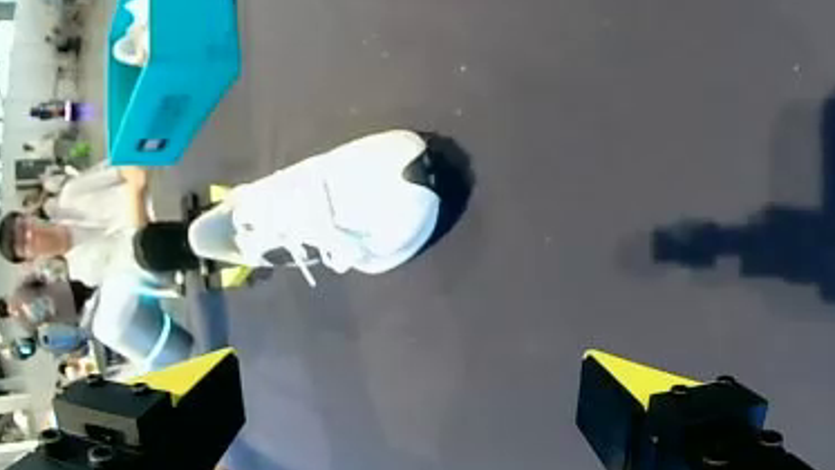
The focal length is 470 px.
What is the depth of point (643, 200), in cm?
25.7
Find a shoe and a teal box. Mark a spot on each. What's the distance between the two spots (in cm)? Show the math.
Shoe: at (359, 207), depth ≈ 33.9 cm
Teal box: at (160, 106), depth ≈ 63.0 cm
Offset in the image plane ≈ 36.7 cm
Depth offset = 63.0 - 33.9 = 29.1 cm
Total distance = sqrt(offset in the image plane^2 + depth offset^2) = sqrt(36.7^2 + 29.1^2) = 46.8 cm
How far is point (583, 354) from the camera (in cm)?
28.8
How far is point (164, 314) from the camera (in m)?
0.668
